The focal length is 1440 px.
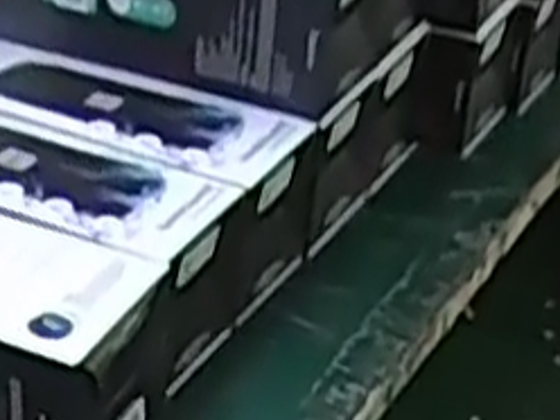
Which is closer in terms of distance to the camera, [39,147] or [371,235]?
[39,147]

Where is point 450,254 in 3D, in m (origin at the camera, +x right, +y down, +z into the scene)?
(0.086, 0.022, 0.749)

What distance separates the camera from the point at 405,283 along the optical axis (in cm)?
71.1

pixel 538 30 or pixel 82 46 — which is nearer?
pixel 82 46

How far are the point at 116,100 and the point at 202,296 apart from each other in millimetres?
131

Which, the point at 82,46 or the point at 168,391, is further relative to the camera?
the point at 82,46

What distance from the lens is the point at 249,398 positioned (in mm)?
623

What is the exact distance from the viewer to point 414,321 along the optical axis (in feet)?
2.256

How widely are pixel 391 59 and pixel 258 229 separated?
15.2 centimetres

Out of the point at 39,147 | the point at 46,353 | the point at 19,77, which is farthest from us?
the point at 19,77

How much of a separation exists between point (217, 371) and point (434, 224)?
0.180 metres

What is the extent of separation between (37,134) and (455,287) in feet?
0.726

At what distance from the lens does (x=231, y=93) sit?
2.323ft

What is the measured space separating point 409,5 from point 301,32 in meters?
0.127

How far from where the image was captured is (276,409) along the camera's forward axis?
0.616 m

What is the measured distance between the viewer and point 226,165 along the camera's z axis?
651mm

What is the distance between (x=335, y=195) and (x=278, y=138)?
0.250 ft

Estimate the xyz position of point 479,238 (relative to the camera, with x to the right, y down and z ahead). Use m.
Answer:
(0.103, 0.015, 0.760)

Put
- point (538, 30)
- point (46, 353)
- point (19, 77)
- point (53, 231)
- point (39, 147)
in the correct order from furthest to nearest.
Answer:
point (538, 30) > point (19, 77) > point (39, 147) > point (53, 231) > point (46, 353)

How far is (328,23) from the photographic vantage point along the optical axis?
69.0 cm

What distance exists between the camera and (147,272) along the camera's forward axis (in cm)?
55.3

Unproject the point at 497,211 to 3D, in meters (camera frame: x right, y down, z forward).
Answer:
(0.119, 0.001, 0.808)

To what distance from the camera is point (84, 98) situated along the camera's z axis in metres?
0.709
